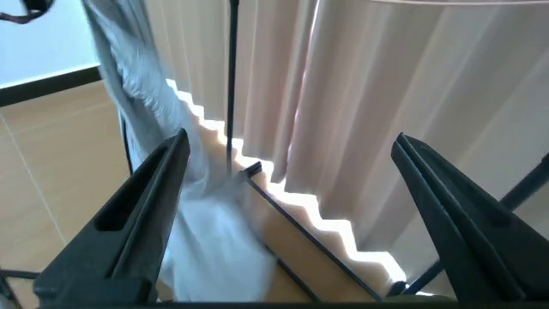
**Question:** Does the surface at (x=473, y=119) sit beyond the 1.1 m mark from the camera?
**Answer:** no

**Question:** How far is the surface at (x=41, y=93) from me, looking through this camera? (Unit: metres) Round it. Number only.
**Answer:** 1.51

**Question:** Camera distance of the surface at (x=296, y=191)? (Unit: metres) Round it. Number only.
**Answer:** 1.15

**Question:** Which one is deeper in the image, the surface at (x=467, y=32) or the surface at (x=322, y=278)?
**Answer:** surface at (x=322, y=278)

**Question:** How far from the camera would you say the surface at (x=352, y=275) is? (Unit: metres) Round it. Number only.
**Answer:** 0.94

